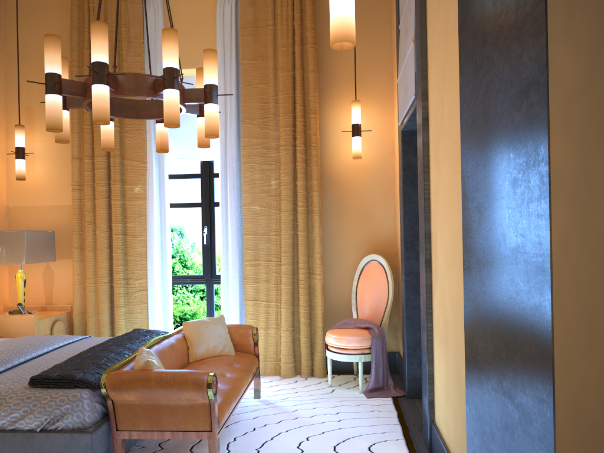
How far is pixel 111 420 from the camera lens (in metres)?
2.85

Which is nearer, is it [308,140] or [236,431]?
[236,431]

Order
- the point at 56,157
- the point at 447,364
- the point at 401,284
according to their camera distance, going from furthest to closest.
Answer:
the point at 56,157 → the point at 401,284 → the point at 447,364

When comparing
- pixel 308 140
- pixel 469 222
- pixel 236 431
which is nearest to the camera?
pixel 469 222

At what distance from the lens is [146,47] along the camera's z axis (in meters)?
5.07

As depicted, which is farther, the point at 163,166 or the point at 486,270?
the point at 163,166

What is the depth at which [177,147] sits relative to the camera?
5394 millimetres

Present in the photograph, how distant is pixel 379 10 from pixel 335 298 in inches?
110

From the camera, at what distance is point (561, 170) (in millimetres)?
756

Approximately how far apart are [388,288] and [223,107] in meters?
2.31

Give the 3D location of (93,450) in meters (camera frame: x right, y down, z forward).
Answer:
(-1.08, 1.10, 2.71)

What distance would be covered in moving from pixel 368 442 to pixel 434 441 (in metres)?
0.45

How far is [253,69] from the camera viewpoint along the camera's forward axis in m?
4.96

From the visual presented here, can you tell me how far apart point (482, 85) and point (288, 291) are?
3.84 m

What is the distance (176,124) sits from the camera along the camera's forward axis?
287 cm

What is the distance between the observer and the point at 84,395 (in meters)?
2.77

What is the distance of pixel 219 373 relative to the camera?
3.60 meters

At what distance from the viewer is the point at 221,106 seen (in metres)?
5.03

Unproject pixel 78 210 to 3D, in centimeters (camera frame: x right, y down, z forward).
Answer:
(-217, -26, 506)

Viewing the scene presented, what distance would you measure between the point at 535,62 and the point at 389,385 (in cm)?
395

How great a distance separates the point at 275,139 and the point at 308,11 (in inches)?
48.1

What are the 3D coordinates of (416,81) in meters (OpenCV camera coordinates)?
(0.73, -1.00, 3.35)
